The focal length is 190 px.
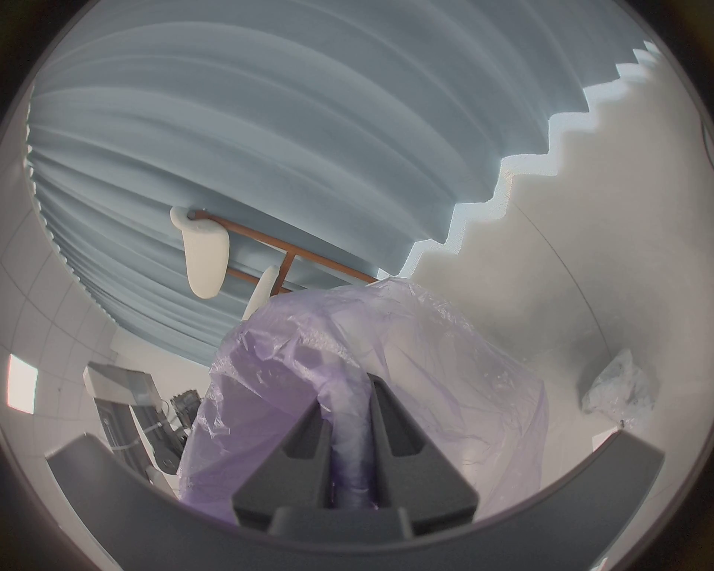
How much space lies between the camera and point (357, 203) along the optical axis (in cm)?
55.4

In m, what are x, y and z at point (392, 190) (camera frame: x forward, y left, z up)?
(0.439, -0.090, 0.234)

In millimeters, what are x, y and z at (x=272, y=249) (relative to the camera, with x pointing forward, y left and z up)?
(729, 332, 146)

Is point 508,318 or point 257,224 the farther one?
point 257,224

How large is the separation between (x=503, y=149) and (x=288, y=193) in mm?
608

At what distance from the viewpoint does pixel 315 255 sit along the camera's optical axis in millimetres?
640

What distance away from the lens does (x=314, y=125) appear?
35.1cm

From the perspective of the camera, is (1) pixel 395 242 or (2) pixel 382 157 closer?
(2) pixel 382 157

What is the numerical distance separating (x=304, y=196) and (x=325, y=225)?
0.344ft

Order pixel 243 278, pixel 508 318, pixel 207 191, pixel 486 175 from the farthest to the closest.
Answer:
1. pixel 243 278
2. pixel 207 191
3. pixel 486 175
4. pixel 508 318

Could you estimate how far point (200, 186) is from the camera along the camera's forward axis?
0.46 m

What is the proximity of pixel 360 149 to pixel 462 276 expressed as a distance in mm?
409

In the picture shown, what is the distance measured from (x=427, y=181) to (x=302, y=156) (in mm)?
332

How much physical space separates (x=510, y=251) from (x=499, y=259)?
0.03m

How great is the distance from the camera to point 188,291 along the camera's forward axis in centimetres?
84.7

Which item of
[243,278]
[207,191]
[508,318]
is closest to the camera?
[508,318]

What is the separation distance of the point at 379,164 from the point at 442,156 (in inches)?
5.91

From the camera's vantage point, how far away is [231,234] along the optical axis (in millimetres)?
654

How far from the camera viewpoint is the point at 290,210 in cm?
50.9

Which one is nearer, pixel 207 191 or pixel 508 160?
pixel 508 160

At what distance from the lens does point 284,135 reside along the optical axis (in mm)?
327

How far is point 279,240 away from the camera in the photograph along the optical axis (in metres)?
0.60

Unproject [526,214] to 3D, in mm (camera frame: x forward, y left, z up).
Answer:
(345, -403, 170)
